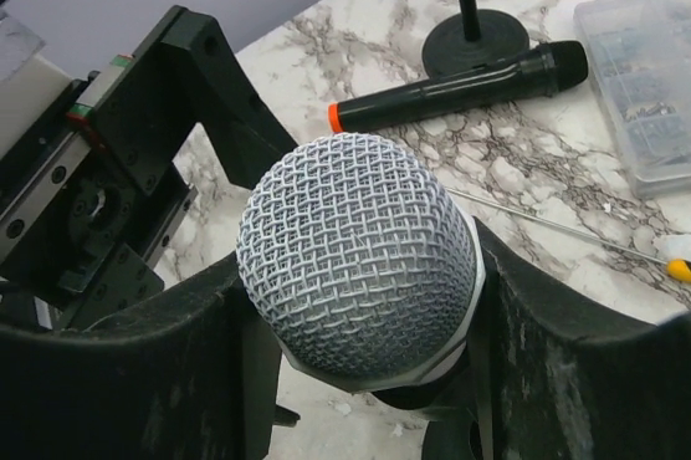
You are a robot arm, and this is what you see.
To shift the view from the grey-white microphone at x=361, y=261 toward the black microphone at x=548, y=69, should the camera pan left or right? right
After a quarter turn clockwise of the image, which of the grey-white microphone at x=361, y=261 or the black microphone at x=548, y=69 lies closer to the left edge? the grey-white microphone
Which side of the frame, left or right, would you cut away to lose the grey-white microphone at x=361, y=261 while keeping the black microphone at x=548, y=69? left
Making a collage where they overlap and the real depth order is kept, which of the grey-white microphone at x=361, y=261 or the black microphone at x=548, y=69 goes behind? the black microphone
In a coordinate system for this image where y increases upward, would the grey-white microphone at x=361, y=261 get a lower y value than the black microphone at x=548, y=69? yes
